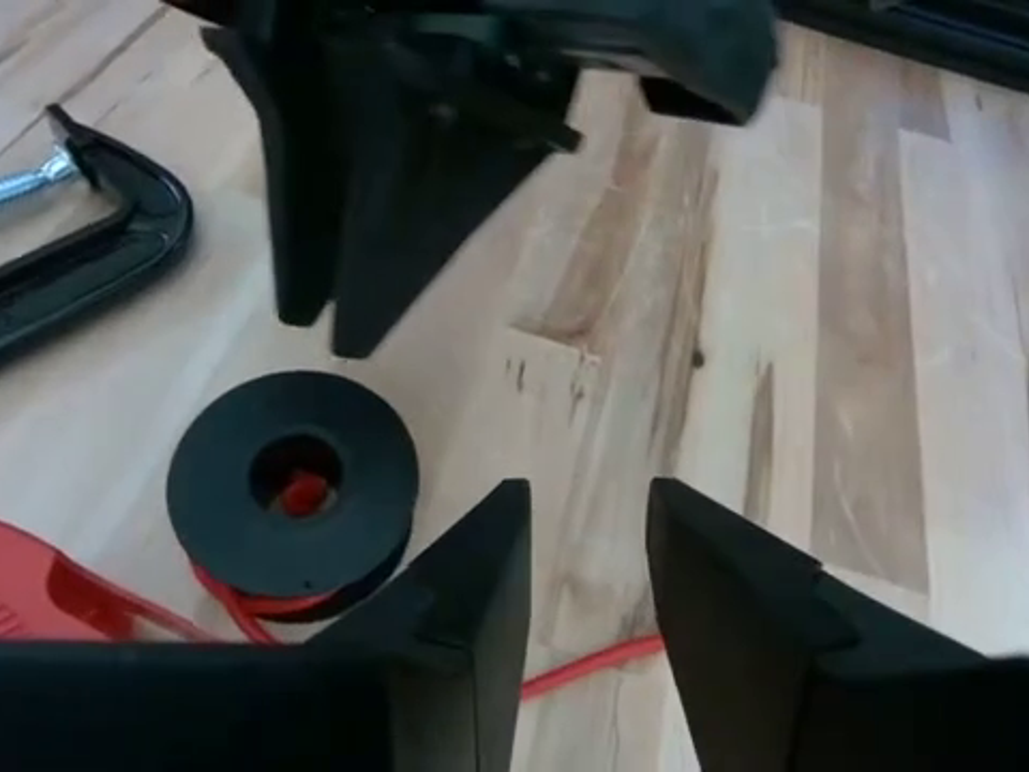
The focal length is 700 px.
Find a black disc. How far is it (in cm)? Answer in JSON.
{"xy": [299, 421], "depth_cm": 20.3}
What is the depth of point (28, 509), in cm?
21.1
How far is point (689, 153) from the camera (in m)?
0.35
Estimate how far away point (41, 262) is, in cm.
24.2
